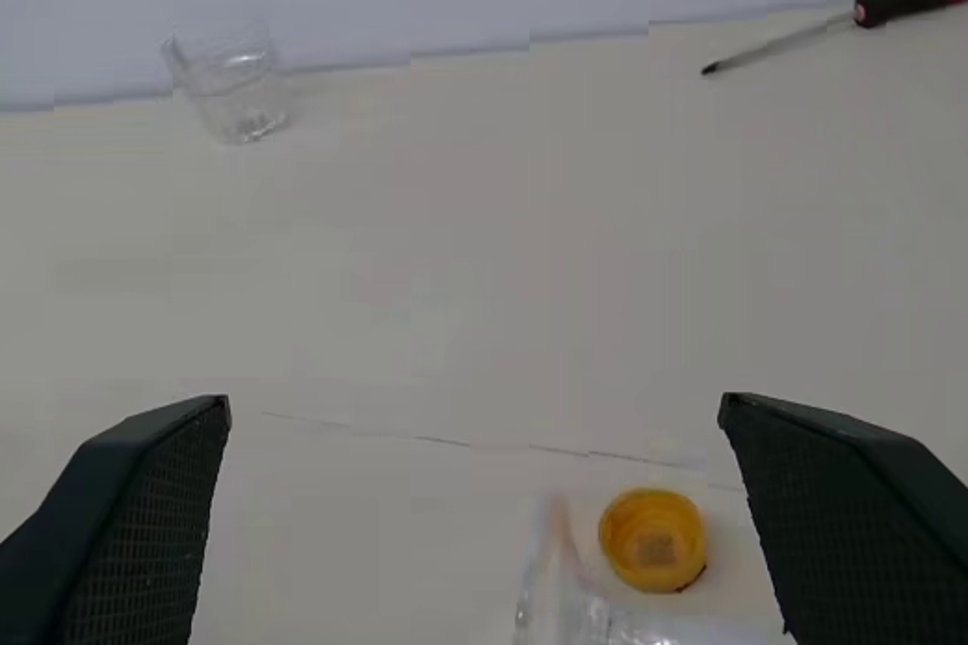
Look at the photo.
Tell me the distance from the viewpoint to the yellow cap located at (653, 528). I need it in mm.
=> The yellow cap located at (653, 528) sits about 228 mm away.
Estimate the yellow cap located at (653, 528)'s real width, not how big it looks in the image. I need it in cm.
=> Approximately 3.0 cm.
